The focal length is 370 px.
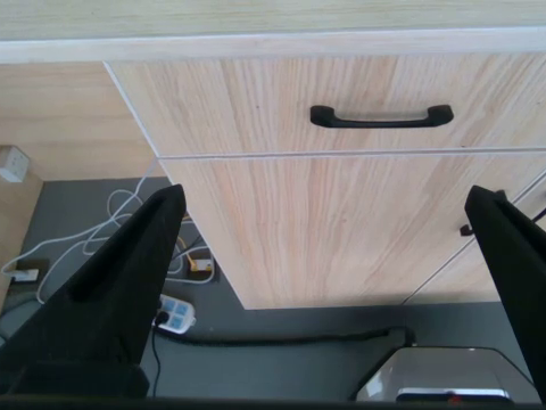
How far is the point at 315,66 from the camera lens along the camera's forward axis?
0.30 m

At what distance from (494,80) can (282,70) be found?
180 millimetres

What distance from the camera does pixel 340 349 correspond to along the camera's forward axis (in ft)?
3.37

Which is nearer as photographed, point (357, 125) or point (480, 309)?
point (357, 125)

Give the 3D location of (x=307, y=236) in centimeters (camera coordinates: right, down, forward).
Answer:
(5.6, 4.9, 60.2)

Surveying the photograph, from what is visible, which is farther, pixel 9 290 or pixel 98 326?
pixel 9 290

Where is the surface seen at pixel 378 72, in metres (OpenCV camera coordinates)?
(0.086, -0.108, 0.305)

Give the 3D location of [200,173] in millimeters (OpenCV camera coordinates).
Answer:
(-81, -35, 437)

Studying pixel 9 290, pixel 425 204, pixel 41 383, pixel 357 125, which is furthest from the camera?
pixel 9 290

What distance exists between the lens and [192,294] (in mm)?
1108

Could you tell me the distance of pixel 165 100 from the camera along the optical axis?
13.22 inches

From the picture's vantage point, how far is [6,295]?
1135mm

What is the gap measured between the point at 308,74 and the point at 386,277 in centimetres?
59.9

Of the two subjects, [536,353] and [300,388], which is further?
[300,388]

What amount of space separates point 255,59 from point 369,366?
0.94 metres

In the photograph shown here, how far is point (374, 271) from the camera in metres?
0.77

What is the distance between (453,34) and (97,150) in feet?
3.57

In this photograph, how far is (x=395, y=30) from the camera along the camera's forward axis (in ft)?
0.89

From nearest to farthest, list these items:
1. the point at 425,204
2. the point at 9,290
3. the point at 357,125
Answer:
the point at 357,125
the point at 425,204
the point at 9,290

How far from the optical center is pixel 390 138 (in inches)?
15.02

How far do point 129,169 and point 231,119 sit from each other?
0.97m

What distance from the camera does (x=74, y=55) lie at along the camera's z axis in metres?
0.29

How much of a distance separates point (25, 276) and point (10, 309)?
0.311ft
